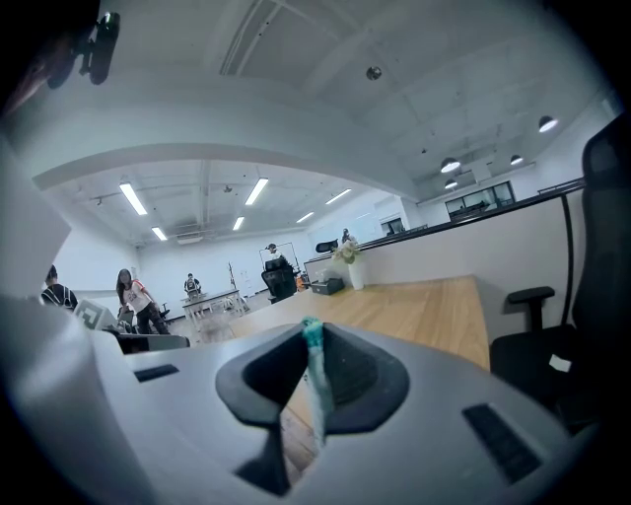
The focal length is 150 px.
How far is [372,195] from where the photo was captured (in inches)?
189.93

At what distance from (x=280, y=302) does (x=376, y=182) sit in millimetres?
2883

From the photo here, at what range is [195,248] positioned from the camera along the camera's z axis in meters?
4.467

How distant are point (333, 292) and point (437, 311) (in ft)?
2.162

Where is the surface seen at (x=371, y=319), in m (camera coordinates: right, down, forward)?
(0.207, 0.257, 0.503)

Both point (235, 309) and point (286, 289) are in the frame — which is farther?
point (235, 309)

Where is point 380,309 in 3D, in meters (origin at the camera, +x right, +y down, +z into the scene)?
(0.266, 0.244, 0.558)

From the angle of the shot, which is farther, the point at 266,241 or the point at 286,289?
the point at 266,241

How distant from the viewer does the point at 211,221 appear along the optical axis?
4.796 m

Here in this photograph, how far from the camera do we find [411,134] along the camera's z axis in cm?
270.8

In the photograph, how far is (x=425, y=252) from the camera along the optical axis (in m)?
0.649

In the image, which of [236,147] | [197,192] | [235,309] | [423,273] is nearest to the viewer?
[423,273]

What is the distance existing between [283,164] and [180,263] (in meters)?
5.219

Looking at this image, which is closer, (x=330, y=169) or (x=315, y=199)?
(x=330, y=169)

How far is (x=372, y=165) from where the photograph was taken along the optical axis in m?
2.691

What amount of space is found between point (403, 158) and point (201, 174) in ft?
17.438

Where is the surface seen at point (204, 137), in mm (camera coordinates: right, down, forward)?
(-941, -956, 900)

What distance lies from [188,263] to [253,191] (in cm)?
374.7

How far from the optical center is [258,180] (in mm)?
2717

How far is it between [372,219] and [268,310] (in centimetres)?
481.1

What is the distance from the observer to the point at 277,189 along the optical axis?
4309 mm

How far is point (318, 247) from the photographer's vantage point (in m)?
1.903

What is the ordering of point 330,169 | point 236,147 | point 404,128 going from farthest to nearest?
point 404,128 → point 330,169 → point 236,147
